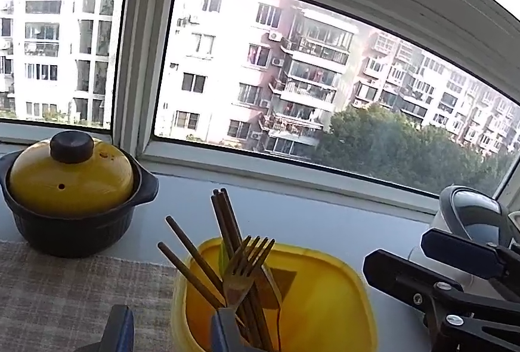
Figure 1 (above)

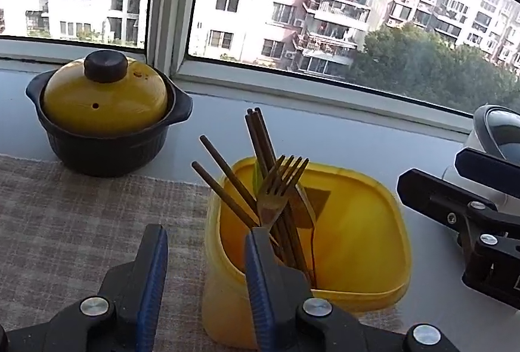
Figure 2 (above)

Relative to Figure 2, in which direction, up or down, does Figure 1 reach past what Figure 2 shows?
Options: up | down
up
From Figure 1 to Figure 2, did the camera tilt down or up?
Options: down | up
down
